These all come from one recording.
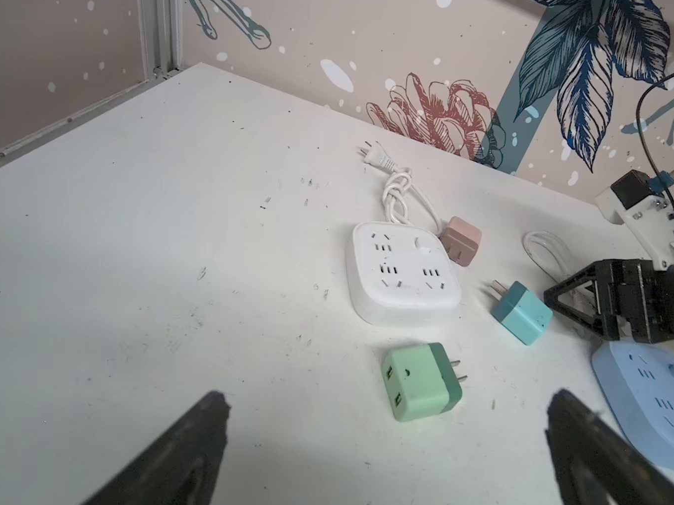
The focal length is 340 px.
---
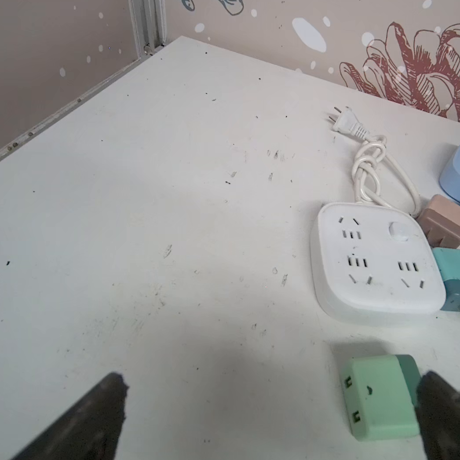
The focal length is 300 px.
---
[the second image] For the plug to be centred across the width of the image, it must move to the left.
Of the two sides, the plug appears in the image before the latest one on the right.
